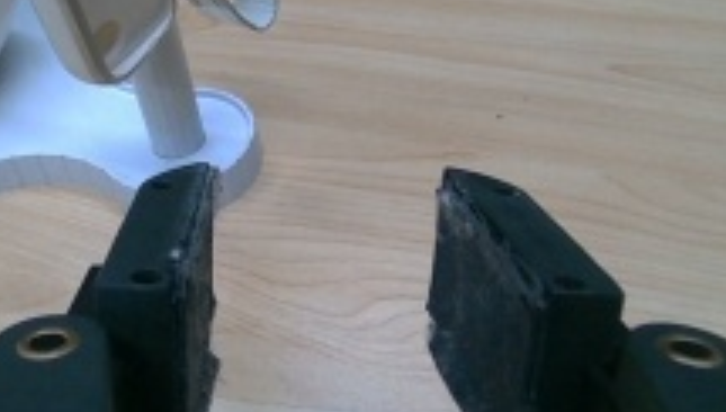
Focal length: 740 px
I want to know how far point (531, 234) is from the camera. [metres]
0.088
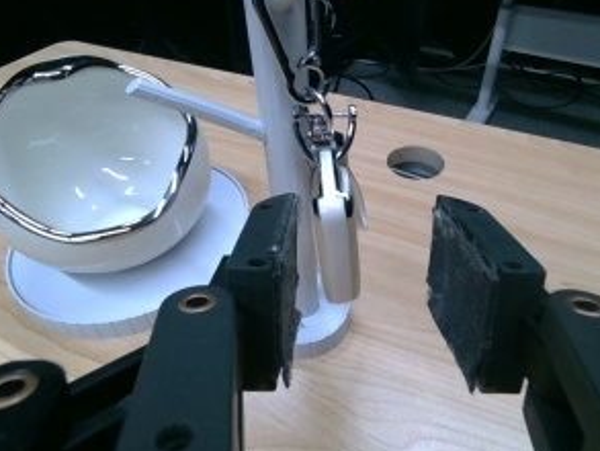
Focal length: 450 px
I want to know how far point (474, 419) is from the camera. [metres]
0.224
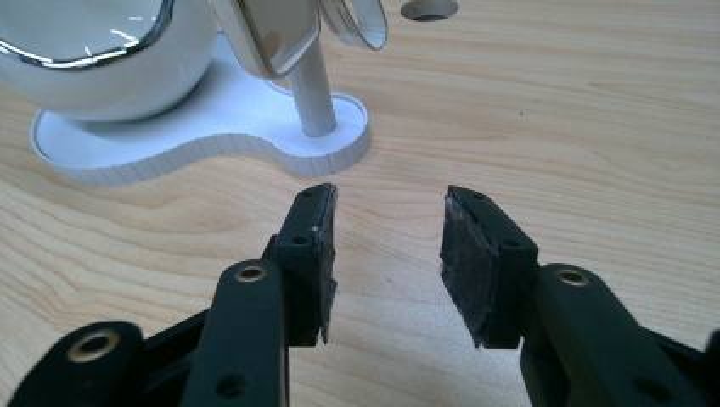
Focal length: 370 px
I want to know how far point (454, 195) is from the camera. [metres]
0.099
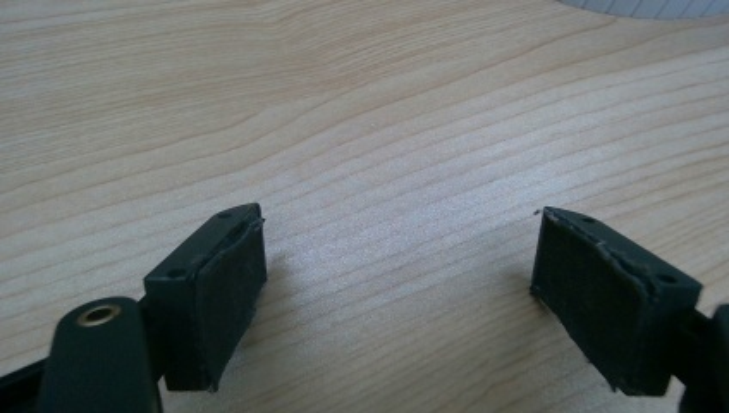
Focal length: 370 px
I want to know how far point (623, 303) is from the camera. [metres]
0.066
